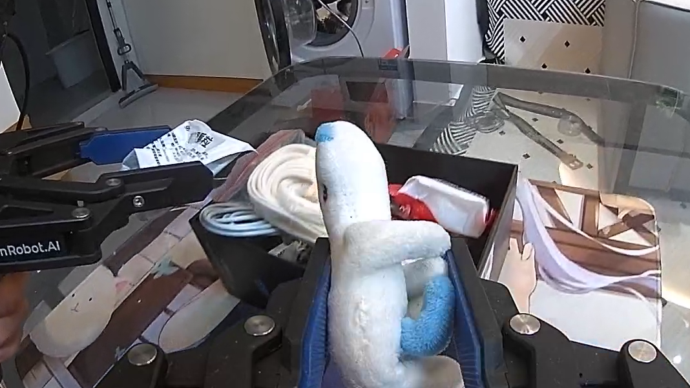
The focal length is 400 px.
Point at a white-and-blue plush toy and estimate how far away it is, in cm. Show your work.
Location: (383, 259)
Edges: (331, 263), (443, 254)
Size in pixels = √((443 - 331)² + (263 - 254)²) = 112 px
Actual size ≈ 3.1 cm
Distance = focal length · actual size / size in pixels = 400 · 3.1 / 112 = 11.1 cm
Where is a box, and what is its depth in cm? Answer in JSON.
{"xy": [243, 262], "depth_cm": 21.8}
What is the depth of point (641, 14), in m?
0.689
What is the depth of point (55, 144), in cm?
16.0
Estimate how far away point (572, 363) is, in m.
0.063
